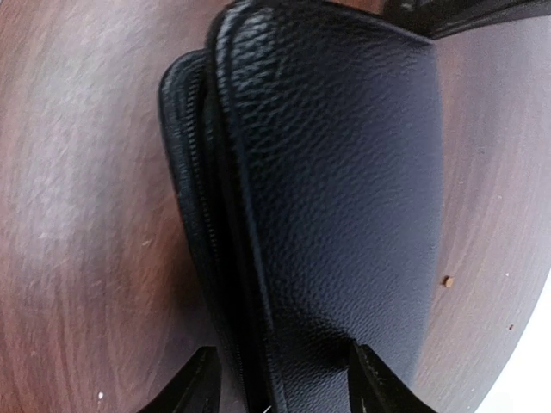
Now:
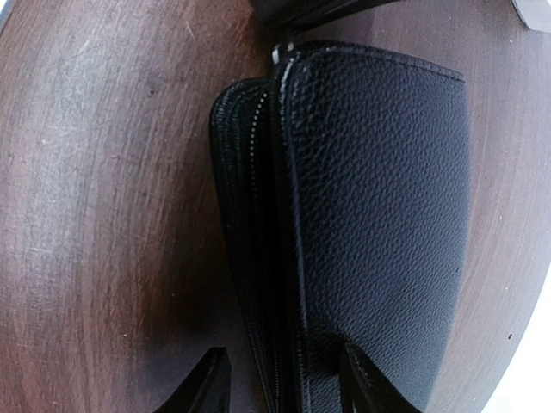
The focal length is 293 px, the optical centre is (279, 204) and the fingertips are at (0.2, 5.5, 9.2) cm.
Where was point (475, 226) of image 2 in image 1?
[471, 203]
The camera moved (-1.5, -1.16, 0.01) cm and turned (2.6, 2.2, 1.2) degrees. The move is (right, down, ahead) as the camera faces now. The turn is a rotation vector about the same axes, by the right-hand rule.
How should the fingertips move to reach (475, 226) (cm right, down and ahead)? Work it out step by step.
Match in image 1: (471, 203)
Lens distortion: too large to triangulate
Depth by eye ≈ 17.5 cm
Right of the camera ≈ 13.9 cm
Down from the camera ≈ 1.6 cm
Offset = (right, down, depth) - fingertips = (13.9, 1.6, 17.5) - (0.2, 5.5, 9.2) = (13.7, -3.9, 8.3) cm
Between the fingers? no
